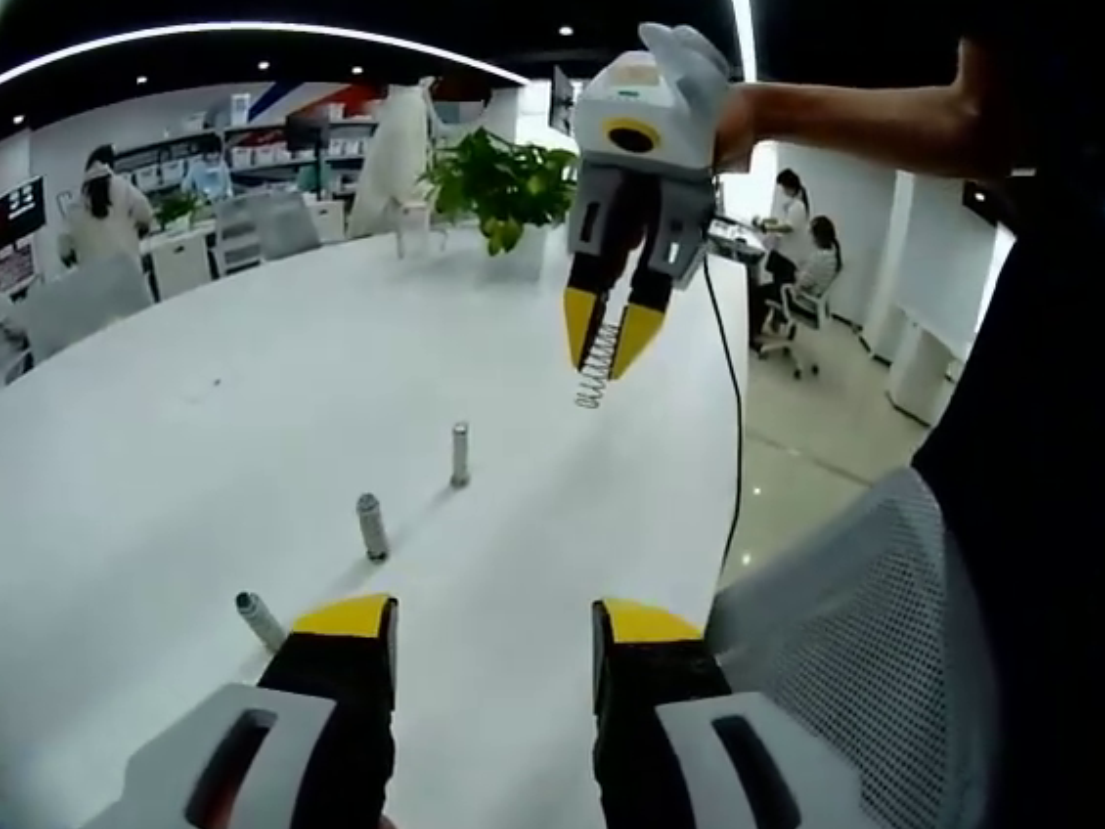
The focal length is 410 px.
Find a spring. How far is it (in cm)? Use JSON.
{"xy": [597, 366], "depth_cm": 23.7}
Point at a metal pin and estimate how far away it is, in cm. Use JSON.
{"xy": [366, 507], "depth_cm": 24.1}
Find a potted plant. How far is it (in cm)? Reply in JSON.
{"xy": [493, 178], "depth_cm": 72.6}
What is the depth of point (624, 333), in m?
0.222
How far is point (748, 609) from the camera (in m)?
0.223
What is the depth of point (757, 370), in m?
2.517
